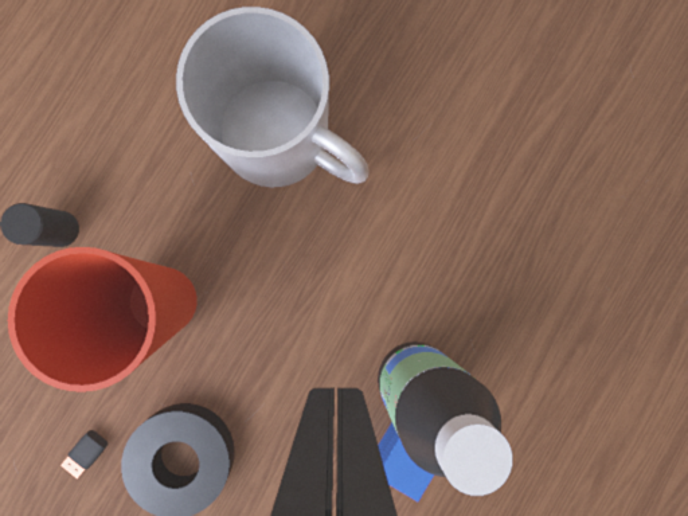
Is it more than 20 centimetres from the camera to the mug at column 262, row 98?
A) Yes
B) No

A) Yes

How far does the cylinder at column 39, row 226 lie from the point of view of this shot?
A) 130.7 centimetres
B) 27.9 centimetres
C) 60.4 centimetres
D) 12.9 centimetres

B) 27.9 centimetres

Depth reading at the plug at column 85, row 453?
A) 43.7 centimetres
B) 31.0 centimetres

B) 31.0 centimetres

